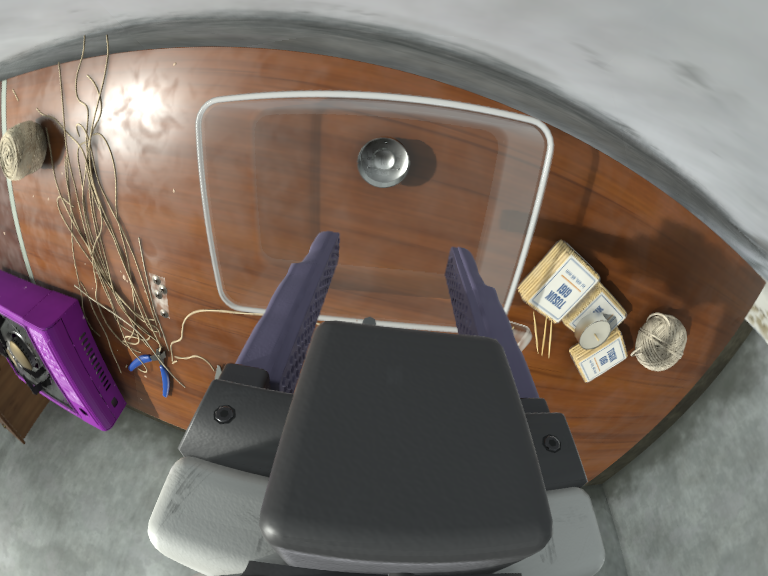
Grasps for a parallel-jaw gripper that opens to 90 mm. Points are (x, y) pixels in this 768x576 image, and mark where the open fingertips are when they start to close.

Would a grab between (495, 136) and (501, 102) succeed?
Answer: No

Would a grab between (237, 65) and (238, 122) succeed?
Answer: No

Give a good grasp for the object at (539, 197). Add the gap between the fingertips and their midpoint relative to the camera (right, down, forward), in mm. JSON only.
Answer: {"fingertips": [[372, 116], [375, 76]], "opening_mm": 28, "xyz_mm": [-7, -124, 186]}

